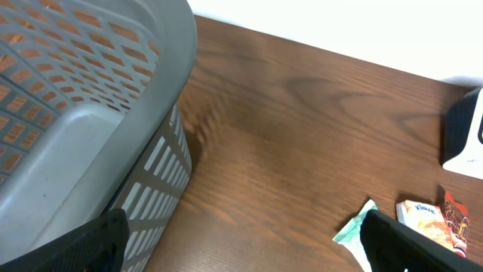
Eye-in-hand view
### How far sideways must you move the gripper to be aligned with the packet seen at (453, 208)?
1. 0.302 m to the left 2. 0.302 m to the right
2.

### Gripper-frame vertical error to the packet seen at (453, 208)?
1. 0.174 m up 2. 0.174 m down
2.

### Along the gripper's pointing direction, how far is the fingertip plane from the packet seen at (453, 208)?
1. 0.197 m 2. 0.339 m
1.

